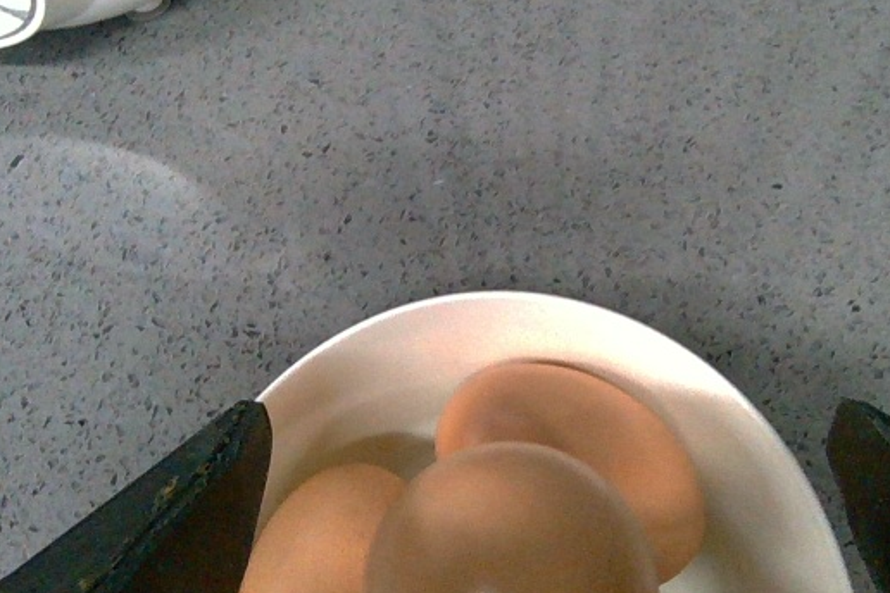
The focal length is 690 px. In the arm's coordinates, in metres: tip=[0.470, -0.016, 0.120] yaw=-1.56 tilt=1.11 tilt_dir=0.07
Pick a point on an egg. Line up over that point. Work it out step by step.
Egg: at (544, 404)
Where the gripper would land: (549, 533)
Gap right in the image ~ 0.001 m
Gap up in the image ~ 0.014 m
Image right, in the arm's axes = (cos(yaw), sin(yaw)) = (cos(-1.56), sin(-1.56)) = (0.011, -1.000)
Image up, in the arm's axes = (-sin(yaw), cos(yaw)) = (1.000, 0.011)
Move = gap right * image right + gap up * image up = 0.001 * (0.011, -1.000) + 0.014 * (1.000, 0.011) = (0.014, -0.001) m
Target = tip + move = (0.470, -0.016) + (0.014, -0.001) = (0.484, -0.017) m
Distance to move = sqrt(0.014**2 + (-0.001)**2) = 0.014 m
Lined up already (within 0.02 m)? 0.014 < 0.02, so yes
